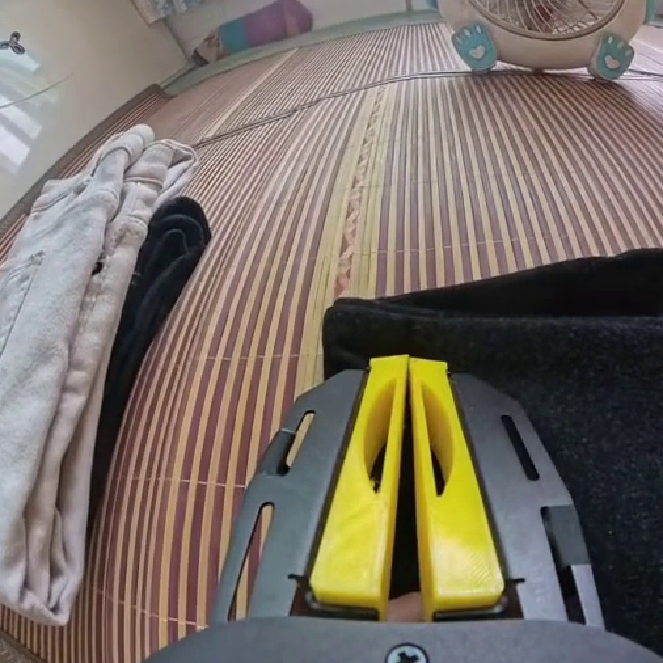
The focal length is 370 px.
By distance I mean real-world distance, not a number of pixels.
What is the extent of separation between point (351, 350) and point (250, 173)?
12.25 inches

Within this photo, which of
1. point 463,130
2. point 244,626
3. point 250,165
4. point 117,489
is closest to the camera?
point 244,626

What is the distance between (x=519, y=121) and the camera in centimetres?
32.4

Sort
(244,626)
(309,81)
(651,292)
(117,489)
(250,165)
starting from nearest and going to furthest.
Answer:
(244,626)
(651,292)
(117,489)
(250,165)
(309,81)

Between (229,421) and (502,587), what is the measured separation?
187 mm

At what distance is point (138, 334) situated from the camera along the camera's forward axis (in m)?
0.275

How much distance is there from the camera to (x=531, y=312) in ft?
0.566

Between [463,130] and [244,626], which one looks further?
[463,130]

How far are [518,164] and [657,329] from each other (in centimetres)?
20.5

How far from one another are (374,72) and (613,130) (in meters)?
0.434

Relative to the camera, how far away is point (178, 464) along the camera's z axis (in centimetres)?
21.0

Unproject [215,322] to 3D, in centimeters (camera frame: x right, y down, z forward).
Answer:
(-8.5, -0.8, 26.8)

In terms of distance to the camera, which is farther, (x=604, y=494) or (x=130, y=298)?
(x=130, y=298)

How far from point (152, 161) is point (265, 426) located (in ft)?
0.742

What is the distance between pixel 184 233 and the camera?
314mm

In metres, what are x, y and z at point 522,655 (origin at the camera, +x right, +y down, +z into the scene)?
(0.026, 0.049, 0.036)

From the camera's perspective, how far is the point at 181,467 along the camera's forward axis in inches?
8.19

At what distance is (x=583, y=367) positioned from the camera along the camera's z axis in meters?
0.143

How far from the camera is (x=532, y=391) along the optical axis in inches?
5.94

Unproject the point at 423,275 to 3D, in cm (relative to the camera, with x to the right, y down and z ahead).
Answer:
(5.8, -3.7, 23.2)

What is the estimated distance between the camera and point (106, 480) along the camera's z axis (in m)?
0.227

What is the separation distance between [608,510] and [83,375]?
0.917 ft

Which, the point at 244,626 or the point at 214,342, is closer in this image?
the point at 244,626
